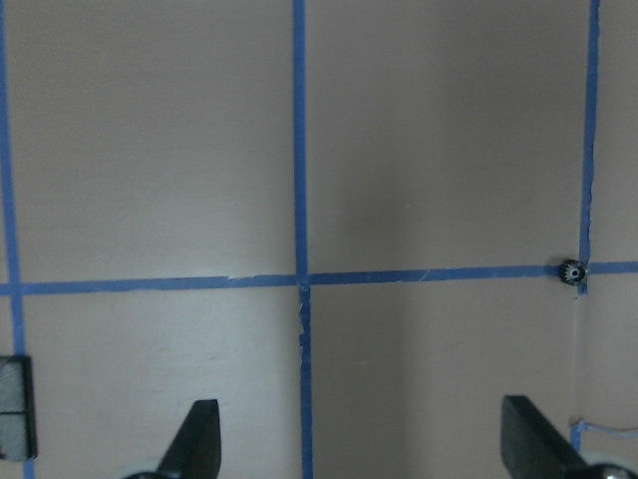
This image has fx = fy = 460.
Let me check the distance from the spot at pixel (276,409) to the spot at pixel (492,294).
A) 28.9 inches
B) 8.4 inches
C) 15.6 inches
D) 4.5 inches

B) 8.4 inches

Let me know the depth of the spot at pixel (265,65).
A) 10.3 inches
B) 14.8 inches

B) 14.8 inches

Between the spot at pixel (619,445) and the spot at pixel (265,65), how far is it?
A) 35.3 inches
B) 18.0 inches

B) 18.0 inches

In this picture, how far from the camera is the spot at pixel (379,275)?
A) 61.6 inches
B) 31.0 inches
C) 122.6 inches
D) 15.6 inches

D) 15.6 inches

